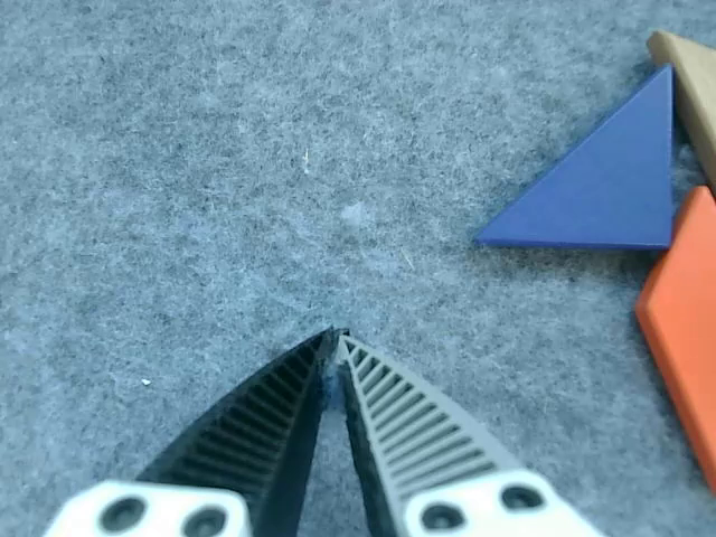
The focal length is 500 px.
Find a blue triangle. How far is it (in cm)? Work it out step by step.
Position in the image: (605, 196)
Endpoints: (572, 151), (659, 249)
Span in the image = √((659 − 572)² + (249 − 151)²) = 131 px
Physical span ≈ 3.2 cm
Distance from the camera = focal length × physical span ÷ span in the image = 500 × 3.2 ÷ 131 = 12.2 cm
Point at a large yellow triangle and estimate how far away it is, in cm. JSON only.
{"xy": [691, 58], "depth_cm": 12.6}
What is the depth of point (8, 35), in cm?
17.7
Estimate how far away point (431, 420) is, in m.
0.096
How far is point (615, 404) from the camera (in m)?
0.127
